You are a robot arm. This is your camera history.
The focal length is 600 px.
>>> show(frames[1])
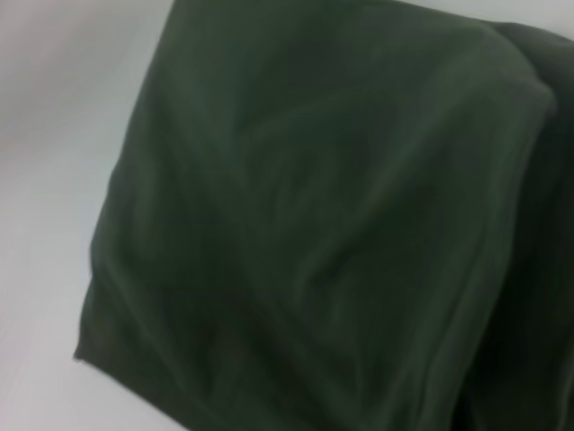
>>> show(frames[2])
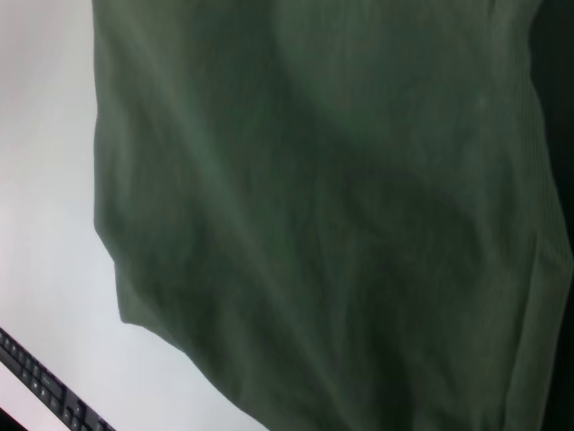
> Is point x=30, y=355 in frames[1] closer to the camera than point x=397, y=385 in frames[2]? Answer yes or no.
No.
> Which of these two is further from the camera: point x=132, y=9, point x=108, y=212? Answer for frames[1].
Point x=132, y=9.
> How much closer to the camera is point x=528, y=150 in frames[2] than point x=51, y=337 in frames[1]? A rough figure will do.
182 millimetres.
